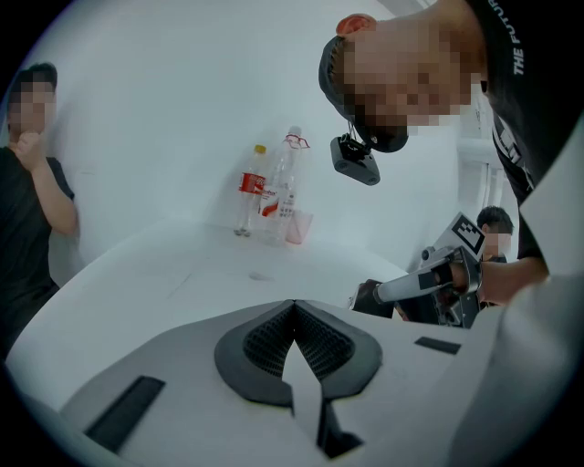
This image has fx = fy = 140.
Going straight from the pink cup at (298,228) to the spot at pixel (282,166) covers two hundred four millimetres.
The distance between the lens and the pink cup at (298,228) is four hundred fifty-eight millimetres.
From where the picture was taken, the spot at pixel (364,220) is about five hundred ninety-seven millimetres away.
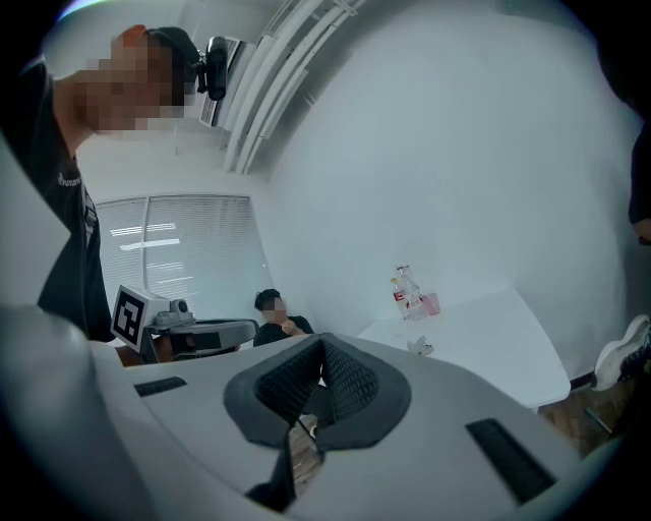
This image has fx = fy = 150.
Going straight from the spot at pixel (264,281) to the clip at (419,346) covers one thousand three hundred forty millimetres.
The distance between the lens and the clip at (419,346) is four hundred sixteen millimetres.
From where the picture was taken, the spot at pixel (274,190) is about one thousand seven hundred twenty-one millimetres away.
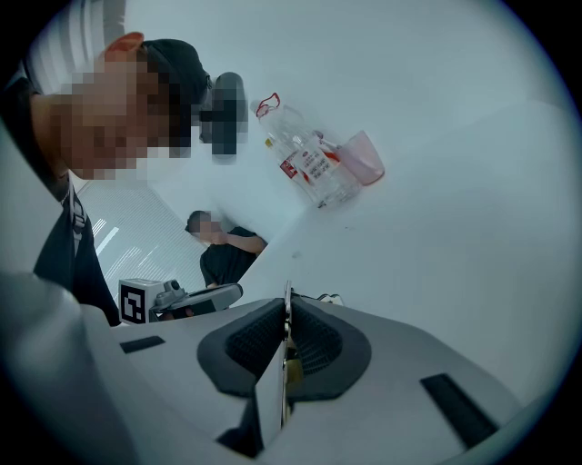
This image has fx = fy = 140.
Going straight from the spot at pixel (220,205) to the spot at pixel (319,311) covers nine hundred twenty-nine millimetres.
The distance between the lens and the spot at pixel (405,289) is eighty-five millimetres.
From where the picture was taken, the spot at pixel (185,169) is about seven hundred twelve millimetres away.
